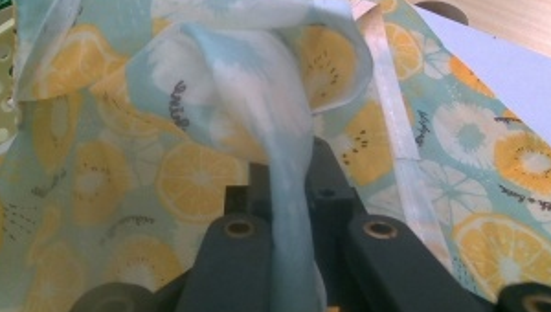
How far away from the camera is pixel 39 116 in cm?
15.6

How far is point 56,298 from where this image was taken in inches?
6.71

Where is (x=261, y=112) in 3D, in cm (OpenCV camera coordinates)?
(-0.3, -1.0, 9.1)

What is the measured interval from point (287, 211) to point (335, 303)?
20 mm

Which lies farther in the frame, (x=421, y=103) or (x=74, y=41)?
(x=421, y=103)

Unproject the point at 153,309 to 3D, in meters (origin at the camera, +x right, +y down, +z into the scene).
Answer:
(-0.018, 0.022, 0.058)

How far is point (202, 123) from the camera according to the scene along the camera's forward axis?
0.10 metres

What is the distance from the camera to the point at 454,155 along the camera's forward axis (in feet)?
0.72

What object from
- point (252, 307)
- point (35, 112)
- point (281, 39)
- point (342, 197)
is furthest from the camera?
point (35, 112)

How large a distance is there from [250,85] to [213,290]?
5.0 centimetres

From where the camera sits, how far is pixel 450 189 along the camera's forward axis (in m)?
0.21

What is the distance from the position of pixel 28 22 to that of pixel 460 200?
20.4 centimetres

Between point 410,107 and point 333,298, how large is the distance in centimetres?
17.7

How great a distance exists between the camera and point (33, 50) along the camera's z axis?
127mm

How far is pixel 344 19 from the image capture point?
0.12 m

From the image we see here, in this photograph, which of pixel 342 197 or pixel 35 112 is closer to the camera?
pixel 342 197

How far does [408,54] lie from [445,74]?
0.084 feet

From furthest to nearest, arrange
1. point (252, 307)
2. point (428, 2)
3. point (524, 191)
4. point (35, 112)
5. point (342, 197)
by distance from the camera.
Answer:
point (428, 2)
point (524, 191)
point (35, 112)
point (342, 197)
point (252, 307)

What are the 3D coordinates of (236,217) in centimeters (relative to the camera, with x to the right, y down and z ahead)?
(-0.8, 1.2, 7.5)

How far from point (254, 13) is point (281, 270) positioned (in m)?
0.07

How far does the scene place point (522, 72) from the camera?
27.8 centimetres

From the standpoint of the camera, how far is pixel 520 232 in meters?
0.20

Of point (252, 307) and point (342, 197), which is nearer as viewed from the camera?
point (252, 307)
